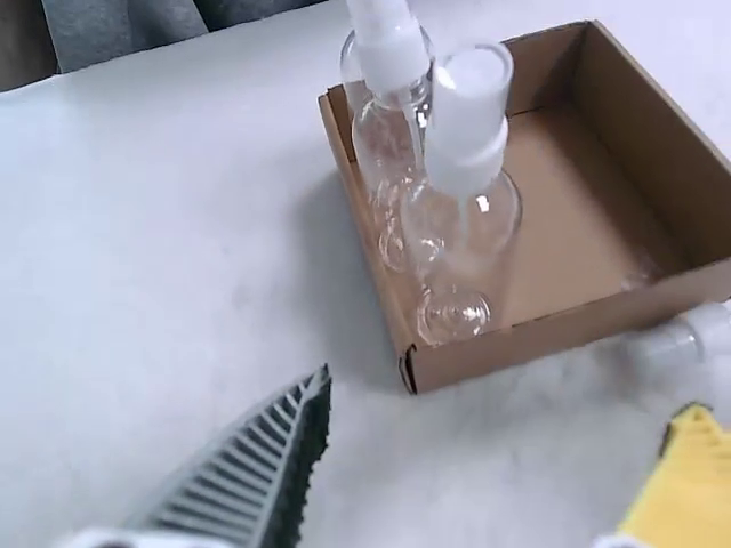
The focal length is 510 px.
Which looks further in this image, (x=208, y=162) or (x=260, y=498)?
(x=208, y=162)

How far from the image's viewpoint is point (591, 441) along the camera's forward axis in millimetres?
208

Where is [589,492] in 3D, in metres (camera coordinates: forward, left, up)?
(0.198, -0.085, -0.083)

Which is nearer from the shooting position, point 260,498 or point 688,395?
point 260,498

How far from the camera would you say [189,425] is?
0.760ft

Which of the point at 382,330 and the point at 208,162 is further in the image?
the point at 208,162

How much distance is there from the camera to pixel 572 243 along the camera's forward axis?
0.833 ft

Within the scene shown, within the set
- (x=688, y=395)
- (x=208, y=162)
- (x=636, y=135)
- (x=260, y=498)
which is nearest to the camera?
(x=260, y=498)

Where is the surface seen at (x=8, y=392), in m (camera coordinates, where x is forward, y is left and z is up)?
(0.250, 0.174, -0.057)

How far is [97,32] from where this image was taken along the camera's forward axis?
404mm

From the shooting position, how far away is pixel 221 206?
11.63 inches

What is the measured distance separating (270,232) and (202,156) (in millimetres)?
77

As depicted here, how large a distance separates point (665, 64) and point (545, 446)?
245 millimetres

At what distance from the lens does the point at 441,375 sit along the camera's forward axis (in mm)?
214

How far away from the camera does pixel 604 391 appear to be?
0.217m

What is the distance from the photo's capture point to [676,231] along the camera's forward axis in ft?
0.816

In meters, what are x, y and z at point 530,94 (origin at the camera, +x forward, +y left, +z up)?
(0.299, -0.095, 0.105)

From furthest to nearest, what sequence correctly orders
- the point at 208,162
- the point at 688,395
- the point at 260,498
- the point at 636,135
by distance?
the point at 208,162 > the point at 636,135 > the point at 688,395 > the point at 260,498

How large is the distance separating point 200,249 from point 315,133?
0.331ft

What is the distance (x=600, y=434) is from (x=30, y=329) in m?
0.277

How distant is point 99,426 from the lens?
236 mm

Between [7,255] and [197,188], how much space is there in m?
0.113

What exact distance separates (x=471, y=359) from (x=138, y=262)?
7.34 inches
